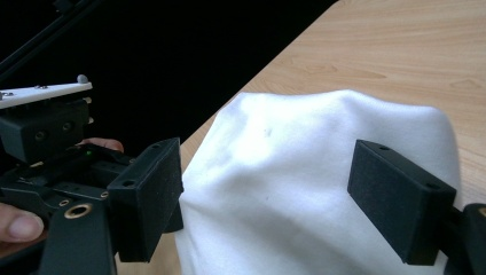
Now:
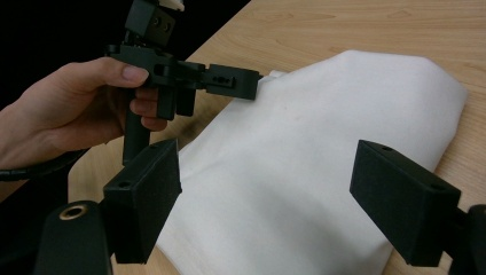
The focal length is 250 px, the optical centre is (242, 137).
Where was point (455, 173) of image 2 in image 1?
out of view
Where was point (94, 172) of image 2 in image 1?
hidden
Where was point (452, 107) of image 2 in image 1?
out of view
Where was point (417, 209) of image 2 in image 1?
on the gripper
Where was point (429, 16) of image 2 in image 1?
out of view
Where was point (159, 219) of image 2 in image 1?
on the gripper
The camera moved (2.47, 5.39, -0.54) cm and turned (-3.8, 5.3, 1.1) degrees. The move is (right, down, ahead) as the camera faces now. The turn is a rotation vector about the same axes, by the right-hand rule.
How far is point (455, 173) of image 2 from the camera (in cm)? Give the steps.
In image 1: out of view, so can't triangulate
Estimated depth ≈ 13.6 cm
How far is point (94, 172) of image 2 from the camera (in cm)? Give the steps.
In image 1: hidden, so can't triangulate
Estimated depth ≈ 36.4 cm
